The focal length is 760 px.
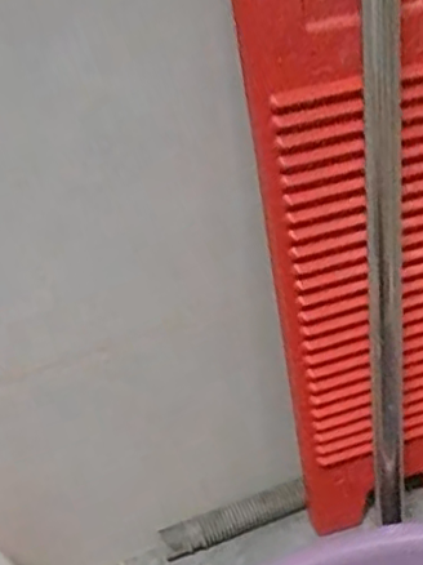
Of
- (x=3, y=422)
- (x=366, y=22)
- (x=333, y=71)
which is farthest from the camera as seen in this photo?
(x=3, y=422)

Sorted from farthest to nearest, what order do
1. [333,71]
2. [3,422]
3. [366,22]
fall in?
[3,422] > [333,71] > [366,22]

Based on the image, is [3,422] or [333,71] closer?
[333,71]

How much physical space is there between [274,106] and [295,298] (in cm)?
15.8

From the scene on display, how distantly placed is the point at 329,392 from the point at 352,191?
18.8 centimetres

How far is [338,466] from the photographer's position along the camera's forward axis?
0.74 m

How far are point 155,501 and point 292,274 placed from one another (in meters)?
0.36

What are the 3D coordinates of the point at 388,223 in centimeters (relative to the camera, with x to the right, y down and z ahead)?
(11.8, -3.8, 50.8)

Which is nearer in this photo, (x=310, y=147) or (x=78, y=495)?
(x=310, y=147)

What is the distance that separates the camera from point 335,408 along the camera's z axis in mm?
708

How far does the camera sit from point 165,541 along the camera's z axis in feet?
2.66

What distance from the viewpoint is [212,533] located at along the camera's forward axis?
811 mm

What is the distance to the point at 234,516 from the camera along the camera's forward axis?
0.81 meters

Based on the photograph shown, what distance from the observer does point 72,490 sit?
80.9cm

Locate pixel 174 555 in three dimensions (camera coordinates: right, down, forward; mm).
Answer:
(-40, 294, 804)

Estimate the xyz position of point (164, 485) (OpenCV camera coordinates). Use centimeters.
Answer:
(-5.3, 22.8, 84.6)

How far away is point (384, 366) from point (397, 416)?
0.161 ft

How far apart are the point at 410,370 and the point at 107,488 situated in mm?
351

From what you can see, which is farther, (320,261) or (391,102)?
(320,261)

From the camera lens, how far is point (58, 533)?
2.690 ft

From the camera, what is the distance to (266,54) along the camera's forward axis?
552 millimetres

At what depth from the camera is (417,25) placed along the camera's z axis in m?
0.58

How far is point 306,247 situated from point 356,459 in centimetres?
24.4
